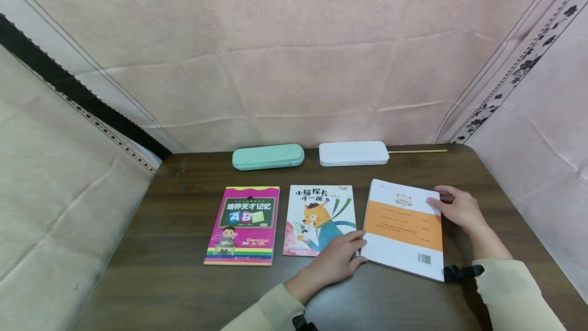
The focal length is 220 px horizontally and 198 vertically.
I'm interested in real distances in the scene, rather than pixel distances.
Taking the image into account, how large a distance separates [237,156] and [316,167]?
0.799 feet

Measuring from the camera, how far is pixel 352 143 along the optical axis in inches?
26.99

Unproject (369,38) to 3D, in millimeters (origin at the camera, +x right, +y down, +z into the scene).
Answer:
(138, -263, 409)

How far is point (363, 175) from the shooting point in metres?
0.63

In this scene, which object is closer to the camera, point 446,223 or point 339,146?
point 446,223

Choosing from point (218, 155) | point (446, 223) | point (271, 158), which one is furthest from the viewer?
point (218, 155)

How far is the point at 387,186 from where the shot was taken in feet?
1.95

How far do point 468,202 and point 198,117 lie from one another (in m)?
0.69

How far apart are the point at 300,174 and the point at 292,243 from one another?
0.22 meters

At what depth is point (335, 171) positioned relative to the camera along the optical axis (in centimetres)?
64.9

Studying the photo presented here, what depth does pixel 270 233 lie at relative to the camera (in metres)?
0.53

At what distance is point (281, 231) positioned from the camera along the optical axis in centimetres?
53.8

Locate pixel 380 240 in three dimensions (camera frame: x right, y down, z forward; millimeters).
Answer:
(194, 189, 500)

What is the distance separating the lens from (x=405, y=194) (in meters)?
0.57

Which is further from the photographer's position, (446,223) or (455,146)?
(455,146)

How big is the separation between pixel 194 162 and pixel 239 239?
356 millimetres

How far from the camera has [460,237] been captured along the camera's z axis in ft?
1.63

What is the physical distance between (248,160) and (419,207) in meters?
0.49

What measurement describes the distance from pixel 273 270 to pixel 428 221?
1.265 feet

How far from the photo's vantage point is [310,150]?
706 millimetres

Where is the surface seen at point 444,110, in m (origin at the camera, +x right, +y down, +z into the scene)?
(0.410, -0.168, 0.601)

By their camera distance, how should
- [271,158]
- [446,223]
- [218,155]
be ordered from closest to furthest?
[446,223] < [271,158] < [218,155]

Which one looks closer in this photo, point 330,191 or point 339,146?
point 330,191
